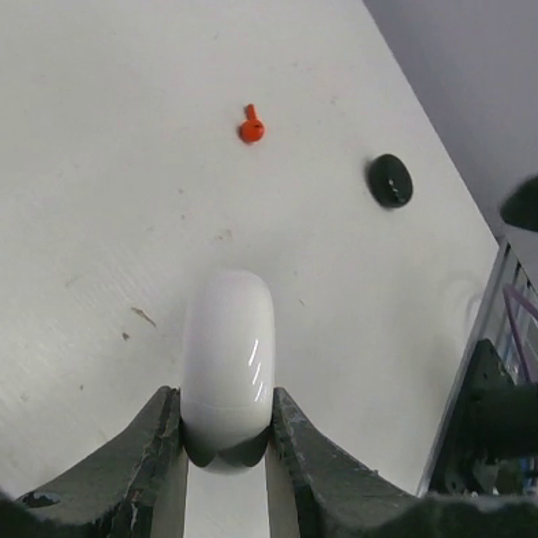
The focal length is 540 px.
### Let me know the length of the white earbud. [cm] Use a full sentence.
The estimated length of the white earbud is 4.6 cm.

